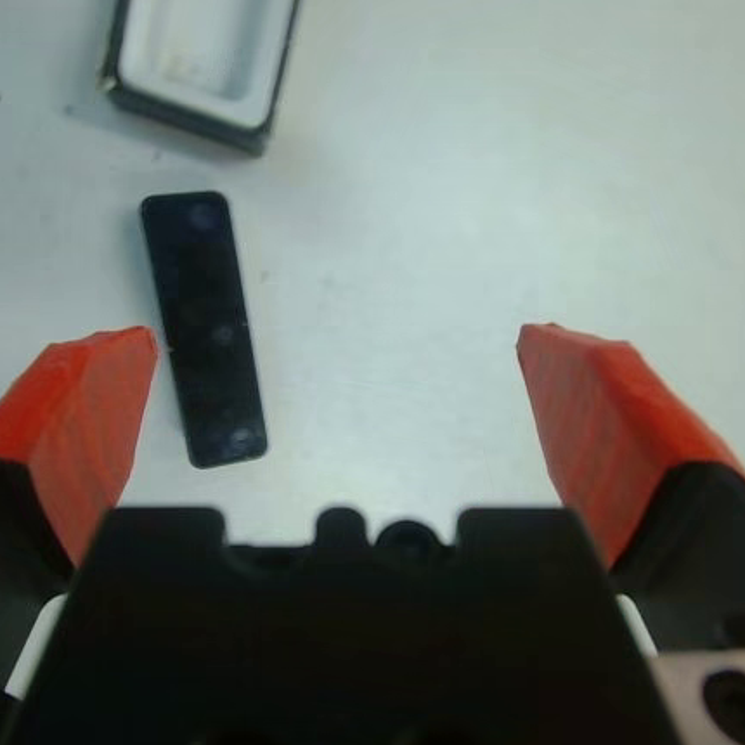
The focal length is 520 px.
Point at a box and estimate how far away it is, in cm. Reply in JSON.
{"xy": [208, 33], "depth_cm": 16.3}
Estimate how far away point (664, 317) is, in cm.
23.3
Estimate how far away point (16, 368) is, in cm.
17.1
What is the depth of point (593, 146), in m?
0.207
